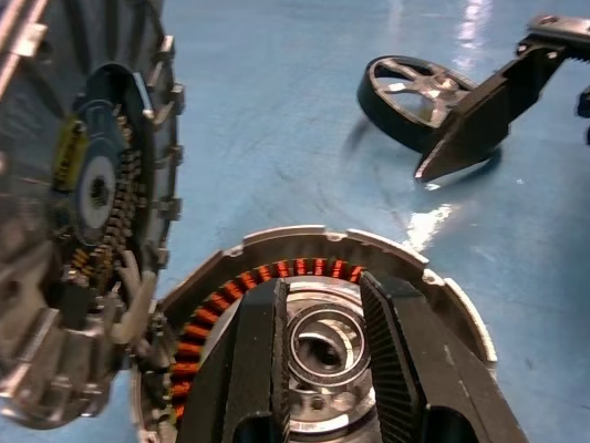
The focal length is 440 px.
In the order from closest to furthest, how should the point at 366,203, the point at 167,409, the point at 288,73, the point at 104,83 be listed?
the point at 104,83
the point at 167,409
the point at 366,203
the point at 288,73

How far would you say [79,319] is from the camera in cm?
8.6

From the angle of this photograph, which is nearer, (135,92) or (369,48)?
(135,92)

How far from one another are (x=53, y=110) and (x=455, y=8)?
0.46 meters

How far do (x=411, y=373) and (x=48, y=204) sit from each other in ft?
0.22

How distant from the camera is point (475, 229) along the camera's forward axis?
19.5 centimetres

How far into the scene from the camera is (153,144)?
0.12 m

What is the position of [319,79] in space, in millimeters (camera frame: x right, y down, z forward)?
(18, -104, 321)

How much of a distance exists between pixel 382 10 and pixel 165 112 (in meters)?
0.39

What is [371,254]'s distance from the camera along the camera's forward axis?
5.68 inches

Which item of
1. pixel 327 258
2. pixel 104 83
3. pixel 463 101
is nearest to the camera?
pixel 104 83

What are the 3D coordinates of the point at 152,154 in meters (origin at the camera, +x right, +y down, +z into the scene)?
(-0.039, -0.018, 0.116)

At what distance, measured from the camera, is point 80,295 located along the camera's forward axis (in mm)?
86

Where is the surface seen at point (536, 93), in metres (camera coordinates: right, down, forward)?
(0.109, -0.058, 0.197)

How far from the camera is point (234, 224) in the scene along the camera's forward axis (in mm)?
200

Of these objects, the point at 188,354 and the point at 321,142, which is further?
the point at 321,142

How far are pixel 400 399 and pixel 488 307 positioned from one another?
0.11 m

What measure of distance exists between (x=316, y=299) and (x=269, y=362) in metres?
0.06

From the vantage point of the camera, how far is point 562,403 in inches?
5.31

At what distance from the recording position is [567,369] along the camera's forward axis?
0.471 ft

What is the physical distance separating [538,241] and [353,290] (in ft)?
0.34

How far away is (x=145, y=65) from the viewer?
10.1cm

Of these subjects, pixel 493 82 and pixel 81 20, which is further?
pixel 493 82
